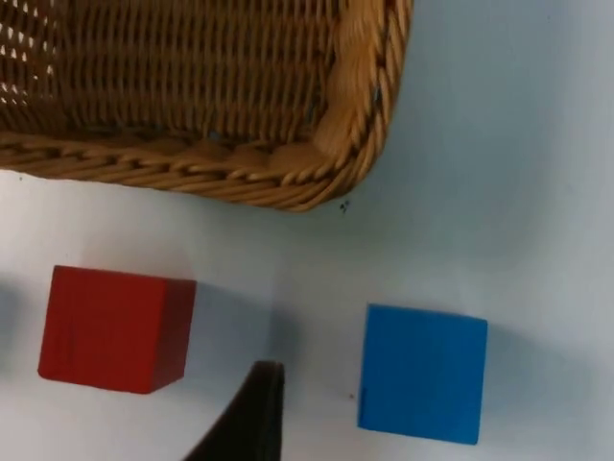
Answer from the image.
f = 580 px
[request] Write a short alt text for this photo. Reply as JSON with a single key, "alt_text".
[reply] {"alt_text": "A wicker basket and two cubes, one red and one blue, on a pale surface, with a dark object at the bottom edge."}
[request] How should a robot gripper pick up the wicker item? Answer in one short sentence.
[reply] Grip its woven rim gently and lift it slowly, so the weave isn't crushed or snagged.
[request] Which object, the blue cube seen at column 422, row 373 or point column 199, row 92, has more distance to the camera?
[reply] point column 199, row 92
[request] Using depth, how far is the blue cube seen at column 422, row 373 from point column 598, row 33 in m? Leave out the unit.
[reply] 0.190
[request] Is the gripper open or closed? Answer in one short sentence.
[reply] I can't tell, because only one dark part that may be a gripper finger is visible at the bottom edge.
